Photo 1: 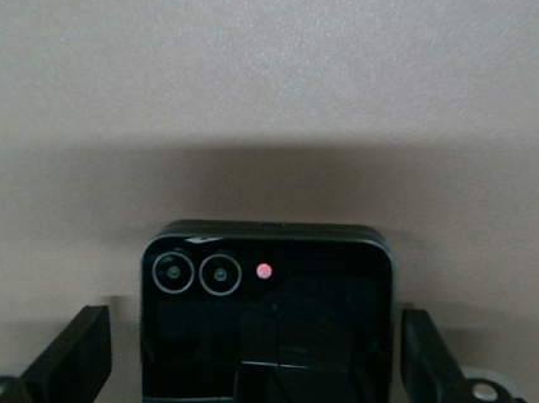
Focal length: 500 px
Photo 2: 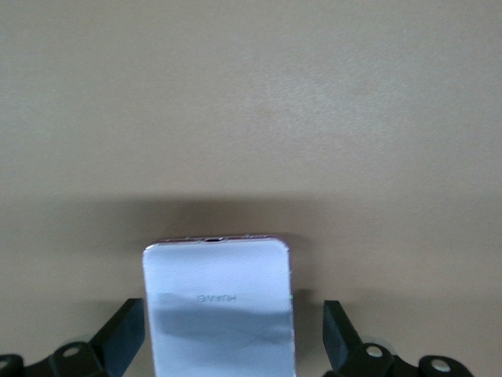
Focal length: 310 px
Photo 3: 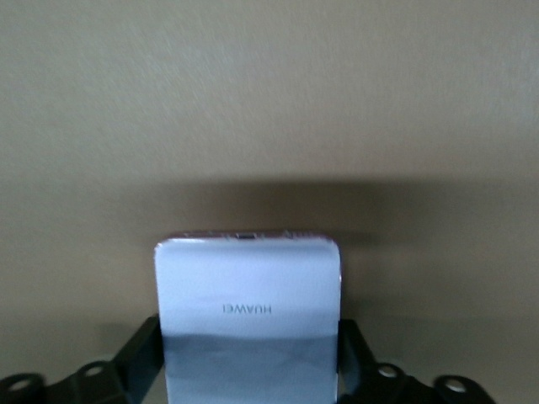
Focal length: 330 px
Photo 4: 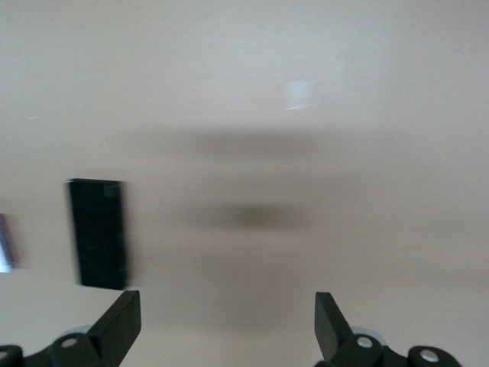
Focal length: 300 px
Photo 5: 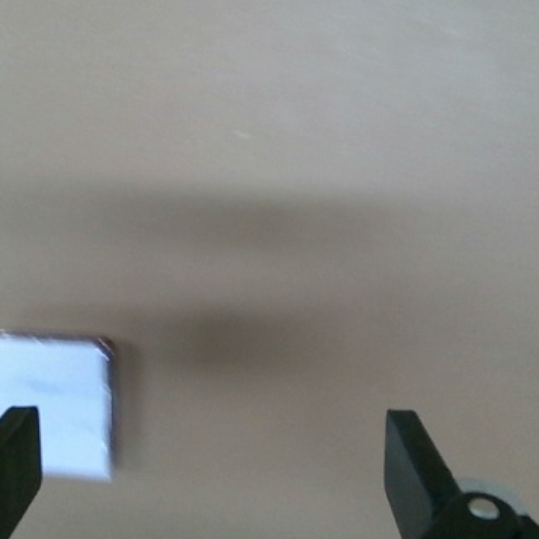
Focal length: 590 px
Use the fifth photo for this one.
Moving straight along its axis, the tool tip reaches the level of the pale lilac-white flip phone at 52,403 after 187 mm.
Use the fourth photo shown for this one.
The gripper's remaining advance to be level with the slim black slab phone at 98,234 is 237 mm.
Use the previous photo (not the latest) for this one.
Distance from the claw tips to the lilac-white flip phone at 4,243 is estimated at 423 mm.
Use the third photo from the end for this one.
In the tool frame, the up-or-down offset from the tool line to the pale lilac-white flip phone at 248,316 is 19 mm up.
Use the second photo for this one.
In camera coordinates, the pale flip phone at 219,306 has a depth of 139 mm.
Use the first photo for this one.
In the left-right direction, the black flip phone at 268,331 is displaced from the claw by 5 mm to the right.
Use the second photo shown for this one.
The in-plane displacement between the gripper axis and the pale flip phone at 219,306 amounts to 5 mm to the left and 12 mm up.
